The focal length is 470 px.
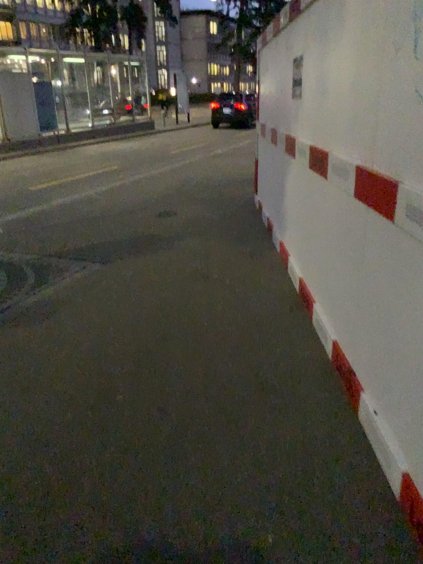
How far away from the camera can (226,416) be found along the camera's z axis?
224cm

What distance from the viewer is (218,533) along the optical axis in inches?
64.7

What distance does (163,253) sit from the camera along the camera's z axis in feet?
15.1

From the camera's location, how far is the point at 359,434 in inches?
82.7

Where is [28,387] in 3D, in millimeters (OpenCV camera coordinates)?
(-988, 608, 2537)

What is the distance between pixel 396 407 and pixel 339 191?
116 centimetres

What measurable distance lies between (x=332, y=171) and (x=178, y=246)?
7.94 ft

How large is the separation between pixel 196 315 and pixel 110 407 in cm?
110

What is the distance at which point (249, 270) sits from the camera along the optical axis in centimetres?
408

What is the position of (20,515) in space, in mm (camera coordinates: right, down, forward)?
(-709, 891, 1737)

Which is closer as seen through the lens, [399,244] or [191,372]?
[399,244]

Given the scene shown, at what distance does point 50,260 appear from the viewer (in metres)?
4.58

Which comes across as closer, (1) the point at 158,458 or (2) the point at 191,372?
(1) the point at 158,458

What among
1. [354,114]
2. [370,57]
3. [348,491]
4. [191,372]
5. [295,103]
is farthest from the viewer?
[295,103]

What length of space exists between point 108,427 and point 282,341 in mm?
1211

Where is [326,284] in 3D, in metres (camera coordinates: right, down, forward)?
(0.71, 0.05, 2.87)

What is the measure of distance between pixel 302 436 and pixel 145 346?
3.91 ft

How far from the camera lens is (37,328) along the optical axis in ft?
10.6

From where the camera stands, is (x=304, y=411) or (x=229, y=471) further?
(x=304, y=411)

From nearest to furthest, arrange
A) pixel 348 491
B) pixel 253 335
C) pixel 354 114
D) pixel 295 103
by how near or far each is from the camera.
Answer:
pixel 348 491
pixel 354 114
pixel 253 335
pixel 295 103

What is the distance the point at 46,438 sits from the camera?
7.04 ft

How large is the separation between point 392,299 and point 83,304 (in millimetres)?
2419

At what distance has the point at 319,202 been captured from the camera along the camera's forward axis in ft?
9.66
